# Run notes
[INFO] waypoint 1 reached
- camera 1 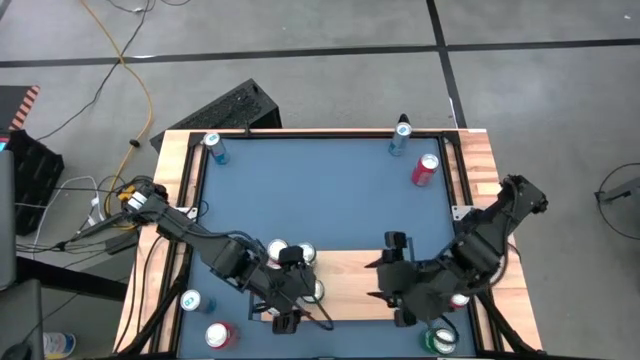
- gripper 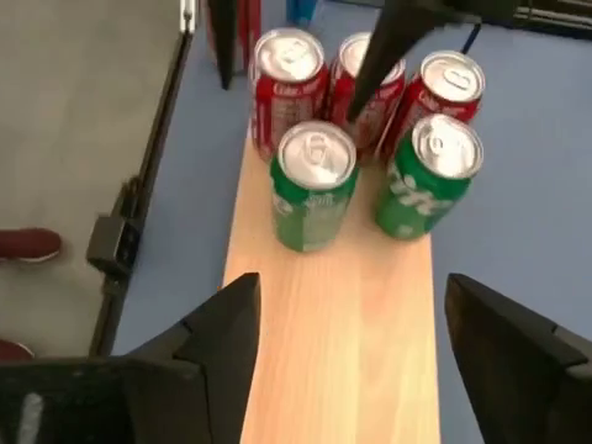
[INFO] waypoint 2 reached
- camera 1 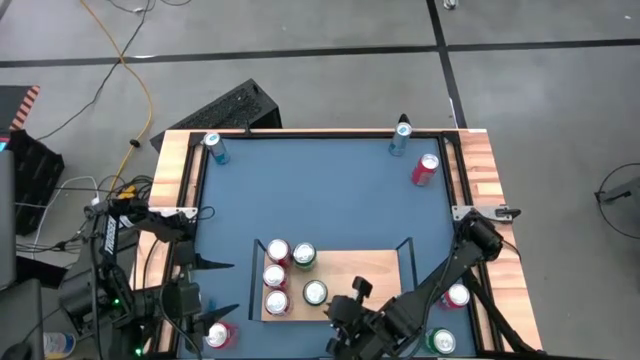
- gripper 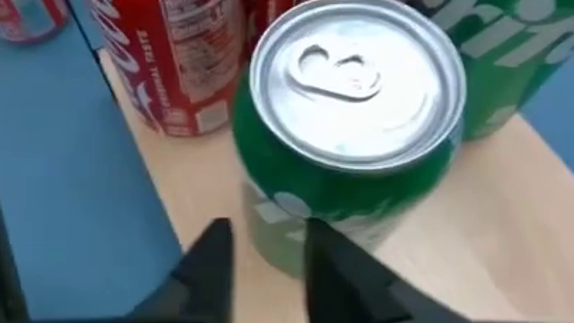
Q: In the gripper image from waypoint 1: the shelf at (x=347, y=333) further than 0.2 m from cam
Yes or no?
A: Yes
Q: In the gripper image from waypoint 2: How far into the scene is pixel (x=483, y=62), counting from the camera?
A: 0.189 m
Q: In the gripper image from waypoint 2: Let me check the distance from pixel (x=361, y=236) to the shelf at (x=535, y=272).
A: 0.131 m
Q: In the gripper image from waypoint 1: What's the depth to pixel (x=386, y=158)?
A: 0.405 m
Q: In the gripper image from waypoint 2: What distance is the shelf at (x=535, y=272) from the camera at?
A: 0.230 m
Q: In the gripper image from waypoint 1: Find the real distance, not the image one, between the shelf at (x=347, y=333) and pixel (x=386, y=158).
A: 0.178 m
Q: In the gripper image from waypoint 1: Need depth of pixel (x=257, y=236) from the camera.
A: 0.383 m
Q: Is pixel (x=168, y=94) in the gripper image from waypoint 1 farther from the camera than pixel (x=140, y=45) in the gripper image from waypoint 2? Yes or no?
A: Yes
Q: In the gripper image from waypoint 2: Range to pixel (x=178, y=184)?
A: 0.234 m
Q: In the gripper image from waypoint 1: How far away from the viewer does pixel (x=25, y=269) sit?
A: 1.205 m
